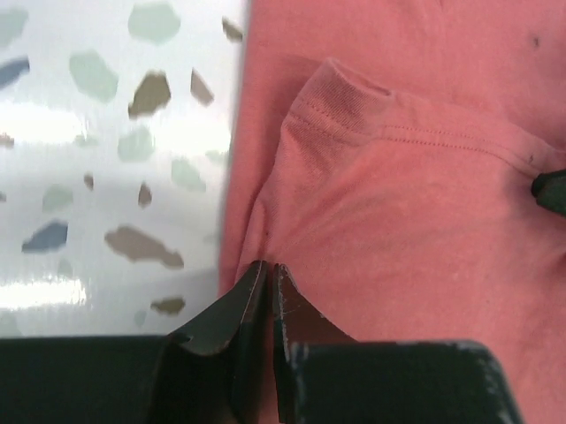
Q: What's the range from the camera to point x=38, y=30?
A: Depth: 11.9 cm.
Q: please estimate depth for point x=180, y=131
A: Somewhere near 13.9 cm.
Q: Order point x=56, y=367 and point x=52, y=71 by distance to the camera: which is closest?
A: I'd say point x=56, y=367.
